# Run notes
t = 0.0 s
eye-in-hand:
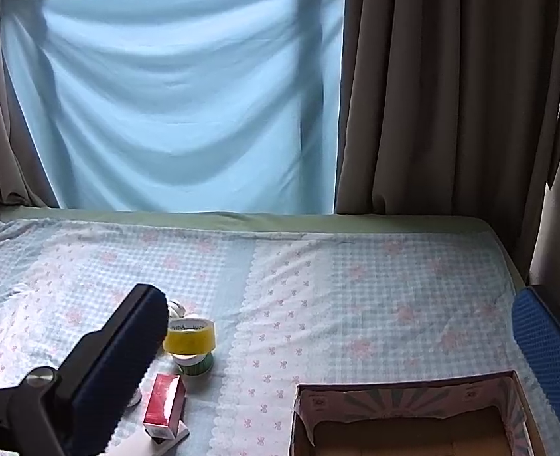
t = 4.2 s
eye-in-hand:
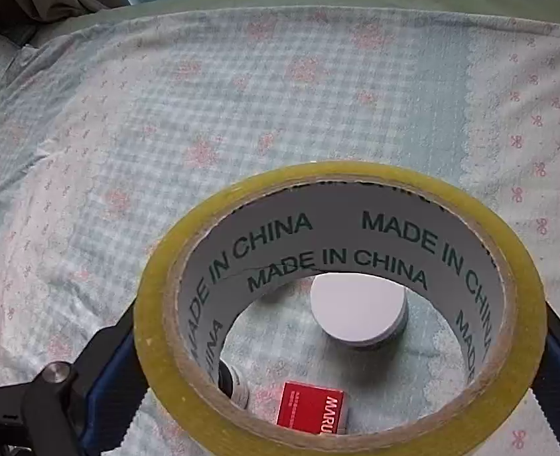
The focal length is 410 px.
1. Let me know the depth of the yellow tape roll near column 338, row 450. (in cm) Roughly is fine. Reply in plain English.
Somewhere near 7 centimeters.
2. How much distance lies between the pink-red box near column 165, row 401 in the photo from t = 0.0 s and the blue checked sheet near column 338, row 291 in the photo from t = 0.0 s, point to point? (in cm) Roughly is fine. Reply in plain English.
~42 centimeters
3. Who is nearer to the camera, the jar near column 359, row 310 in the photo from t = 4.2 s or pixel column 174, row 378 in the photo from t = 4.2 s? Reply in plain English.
pixel column 174, row 378 in the photo from t = 4.2 s
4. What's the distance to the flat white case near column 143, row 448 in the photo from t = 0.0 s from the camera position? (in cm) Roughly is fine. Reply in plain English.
Estimated at 55 centimeters.
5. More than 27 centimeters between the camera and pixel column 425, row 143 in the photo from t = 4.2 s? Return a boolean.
true
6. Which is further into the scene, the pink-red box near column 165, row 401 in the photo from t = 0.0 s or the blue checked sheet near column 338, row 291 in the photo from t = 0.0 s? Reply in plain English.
The blue checked sheet is the more distant one.
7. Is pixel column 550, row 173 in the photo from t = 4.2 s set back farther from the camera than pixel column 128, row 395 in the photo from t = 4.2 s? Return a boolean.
true
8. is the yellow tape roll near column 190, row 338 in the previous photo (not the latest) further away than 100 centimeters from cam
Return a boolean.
false
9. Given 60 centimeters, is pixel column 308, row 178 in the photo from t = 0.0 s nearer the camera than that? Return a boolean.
false
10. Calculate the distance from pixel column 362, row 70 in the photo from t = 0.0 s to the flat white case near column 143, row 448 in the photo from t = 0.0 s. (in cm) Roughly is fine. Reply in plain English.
I get 87 centimeters.
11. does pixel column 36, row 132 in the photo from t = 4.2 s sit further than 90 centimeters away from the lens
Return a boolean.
false
